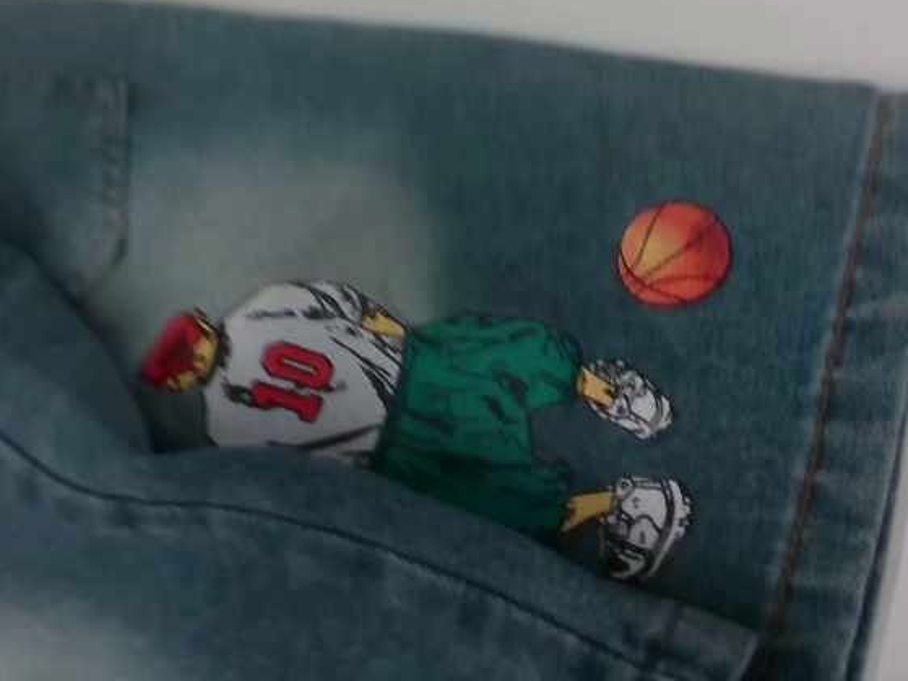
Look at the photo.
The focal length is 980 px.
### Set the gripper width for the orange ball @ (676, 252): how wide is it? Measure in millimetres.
27mm

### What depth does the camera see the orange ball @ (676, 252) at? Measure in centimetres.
24.5cm

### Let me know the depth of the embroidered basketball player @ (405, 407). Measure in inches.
10.6in

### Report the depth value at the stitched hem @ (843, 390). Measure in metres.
0.219m

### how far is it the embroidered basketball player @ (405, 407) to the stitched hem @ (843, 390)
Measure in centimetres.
10.9cm

